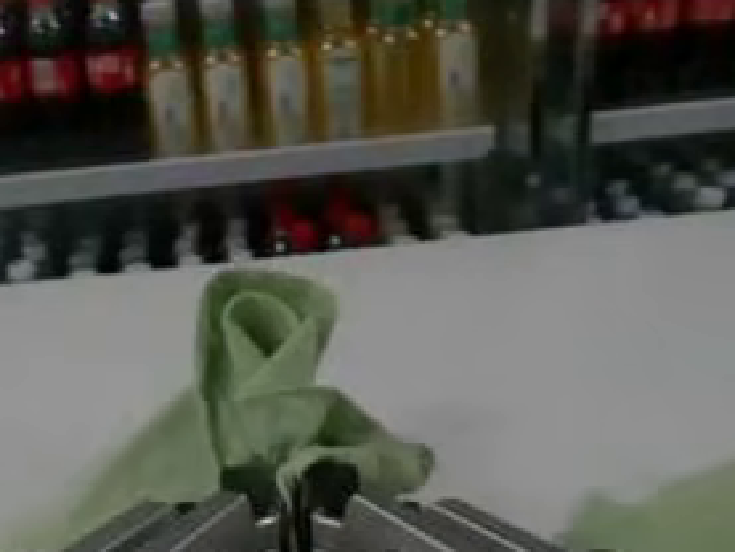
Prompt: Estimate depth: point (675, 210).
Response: Looks like 129.7 cm.

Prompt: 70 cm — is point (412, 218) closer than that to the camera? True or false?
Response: False

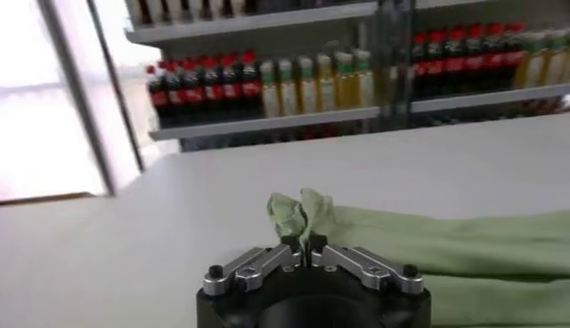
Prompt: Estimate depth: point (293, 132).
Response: Looks like 136.5 cm.

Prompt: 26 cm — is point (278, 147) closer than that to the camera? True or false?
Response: False

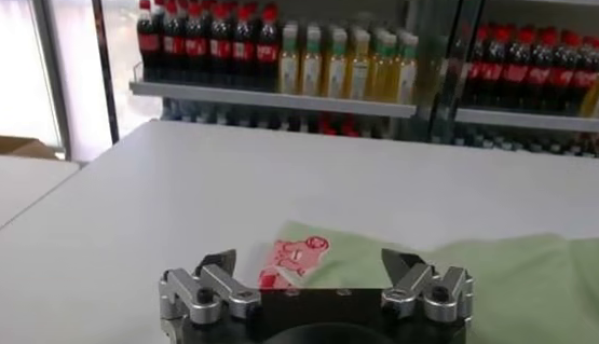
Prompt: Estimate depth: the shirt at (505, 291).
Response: Looks like 30.5 cm.

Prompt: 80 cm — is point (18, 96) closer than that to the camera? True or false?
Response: False

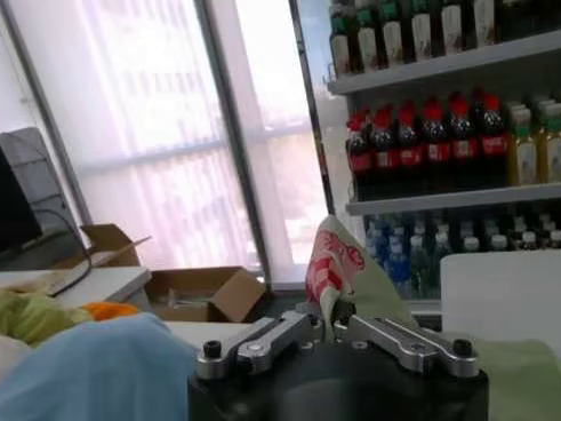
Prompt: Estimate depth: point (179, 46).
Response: Looks like 192.6 cm.

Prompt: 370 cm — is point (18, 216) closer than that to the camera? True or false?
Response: True

